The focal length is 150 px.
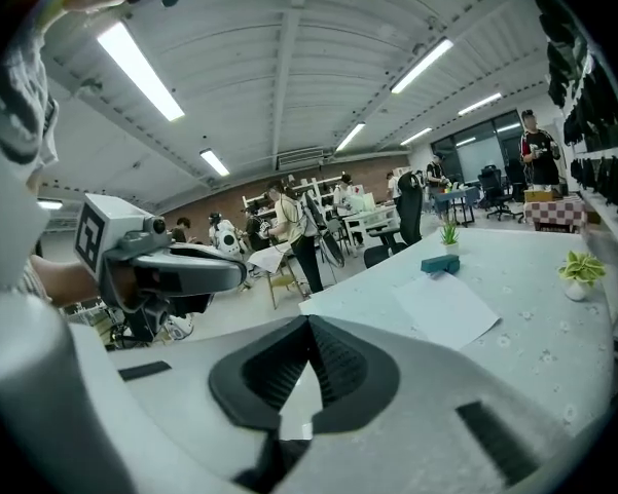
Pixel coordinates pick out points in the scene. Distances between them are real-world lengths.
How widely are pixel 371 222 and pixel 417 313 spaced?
8.149 ft

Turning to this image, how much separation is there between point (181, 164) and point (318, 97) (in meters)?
2.956

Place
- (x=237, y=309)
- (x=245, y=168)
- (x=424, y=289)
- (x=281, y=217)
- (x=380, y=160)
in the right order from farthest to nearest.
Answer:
(x=380, y=160)
(x=245, y=168)
(x=237, y=309)
(x=281, y=217)
(x=424, y=289)

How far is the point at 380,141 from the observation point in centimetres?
429.6

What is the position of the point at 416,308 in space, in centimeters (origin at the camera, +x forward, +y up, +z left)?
(27.9, -13.2, -22.7)

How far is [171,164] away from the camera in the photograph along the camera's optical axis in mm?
2128

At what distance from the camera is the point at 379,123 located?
325.6 cm

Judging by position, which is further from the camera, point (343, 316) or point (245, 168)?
point (245, 168)

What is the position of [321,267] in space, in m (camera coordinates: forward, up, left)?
(3.000, -0.402, -0.242)

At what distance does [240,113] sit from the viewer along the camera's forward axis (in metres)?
1.822

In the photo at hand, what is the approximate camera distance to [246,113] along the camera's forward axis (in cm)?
187.2

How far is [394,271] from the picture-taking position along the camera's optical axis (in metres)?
0.460

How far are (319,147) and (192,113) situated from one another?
3.302 meters

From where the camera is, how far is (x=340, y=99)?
6.898ft

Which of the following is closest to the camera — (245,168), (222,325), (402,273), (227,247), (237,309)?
(402,273)

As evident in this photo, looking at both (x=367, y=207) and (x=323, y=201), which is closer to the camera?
(x=367, y=207)

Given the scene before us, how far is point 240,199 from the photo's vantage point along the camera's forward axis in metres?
4.070

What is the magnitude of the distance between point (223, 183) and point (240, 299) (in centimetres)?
338.7

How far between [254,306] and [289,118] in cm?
336.1

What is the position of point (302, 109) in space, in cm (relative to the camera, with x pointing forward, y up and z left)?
(221.4, 249.8, 9.5)

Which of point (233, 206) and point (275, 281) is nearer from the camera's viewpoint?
point (275, 281)

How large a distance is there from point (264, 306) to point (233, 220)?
301.5 cm

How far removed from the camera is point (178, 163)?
7.391 feet
